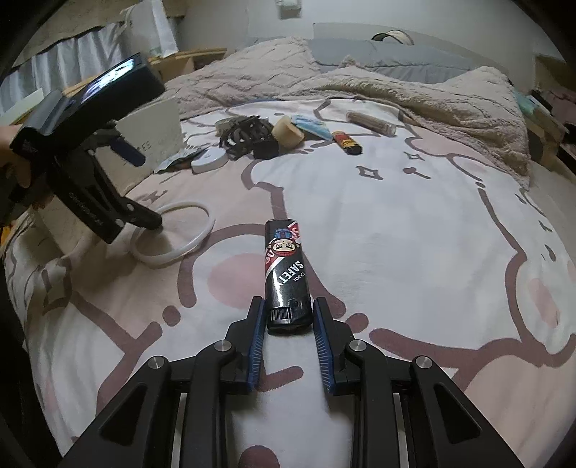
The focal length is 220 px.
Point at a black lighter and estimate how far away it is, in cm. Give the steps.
Position in the image: (284, 266)
Opposite edges: (265, 277), (306, 275)
Apparent size = √((306 − 265)² + (277 − 275)²) = 41 px
Physical size ≈ 2.3 cm
Depth = focal length × physical size ÷ apparent size = 220 × 2.3 ÷ 41 = 12.3 cm
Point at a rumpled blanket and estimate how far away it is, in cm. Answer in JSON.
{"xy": [396, 86], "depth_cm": 37.1}
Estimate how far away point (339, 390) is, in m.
0.065
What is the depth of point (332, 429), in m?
0.065
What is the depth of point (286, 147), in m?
0.276
